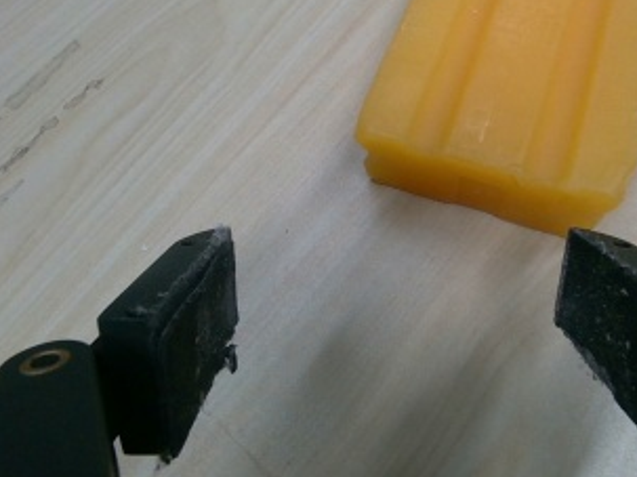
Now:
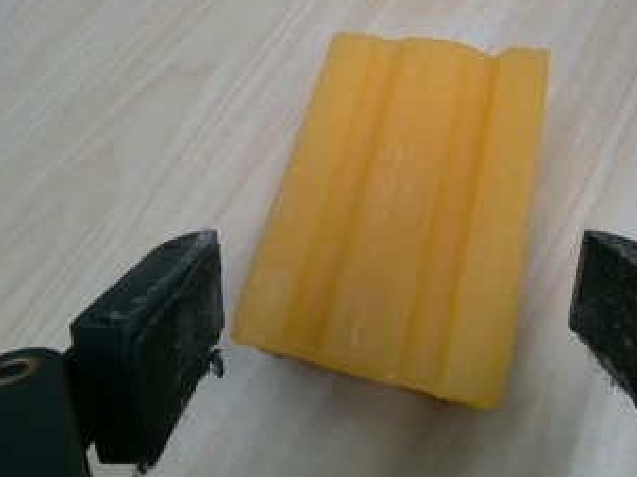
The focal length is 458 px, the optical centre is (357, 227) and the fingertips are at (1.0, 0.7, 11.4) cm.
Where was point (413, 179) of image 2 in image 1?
[543, 5]
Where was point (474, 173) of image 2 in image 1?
[606, 2]
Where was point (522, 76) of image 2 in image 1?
out of view
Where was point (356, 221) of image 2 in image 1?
[484, 39]
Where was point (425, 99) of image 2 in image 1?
out of view
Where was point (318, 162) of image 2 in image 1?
out of view
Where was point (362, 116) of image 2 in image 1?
out of view
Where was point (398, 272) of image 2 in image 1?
[526, 82]
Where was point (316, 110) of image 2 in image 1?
out of view
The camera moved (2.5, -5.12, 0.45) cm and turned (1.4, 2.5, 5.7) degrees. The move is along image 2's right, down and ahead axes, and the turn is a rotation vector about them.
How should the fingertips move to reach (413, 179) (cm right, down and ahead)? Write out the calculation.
In image 1: (543, 5)
Lens distortion: small
Without the rotation = (543, 5) rotated by (-1.4, -2.5, -5.7) degrees = (496, 6)
Disparity in y = 6 - 179 = -173 px
Pixels from centre = 6 - 227 = -221 px
Depth = (focal length * move down - pixels from centre * move ahead) / disparity = (458 * (-5.12) - (-221) * 0.45) / (-173) = (-2344.96 - (-99.45)) / (-173) = -2245.51 / (-173) = 13.0 cm
Right of the camera = (x - centre x) * depth / focal length = (413 - 357) * 13.0 / 458 = 1.6 cm
Down from the camera = (y - centre y) * depth / focal length = (179 - 227) * 13.0 / 458 = -1.4 cm
From the fingertips = (right, down, depth) - fingertips = (1.6, -1.4, 13.0) - (1.0, 0.7, 11.4) = (0.6, -2.1, 1.6) cm
If I closed now, would that point be between the fingertips? no
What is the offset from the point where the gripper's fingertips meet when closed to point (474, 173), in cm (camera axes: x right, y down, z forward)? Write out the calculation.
In image 1: (606, 2)
Lens distortion: small
Without the rotation = (606, 2) rotated by (-1.4, -2.5, -5.7) degrees = (556, -1)
Disparity in y = -1 - 173 = -174 px
Pixels from centre = -1 - 227 = -228 px
Depth = (focal length * move down - pixels from centre * move ahead) / disparity = (458 * (-5.12) - (-228) * 0.45) / (-174) = (-2344.96 - (-102.6)) / (-174) = -2242.36 / (-174) = 12.9 cm
Right of the camera = (x - centre x) * depth / focal length = (474 - 357) * 12.9 / 458 = 3.3 cm
Down from the camera = (y - centre y) * depth / focal length = (173 - 227) * 12.9 / 458 = -1.5 cm
From the fingertips = (right, down, depth) - fingertips = (3.3, -1.5, 12.9) - (1.0, 0.7, 11.4) = (2.3, -2.2, 1.5) cm
If I closed now, would that point be between the fingertips? no
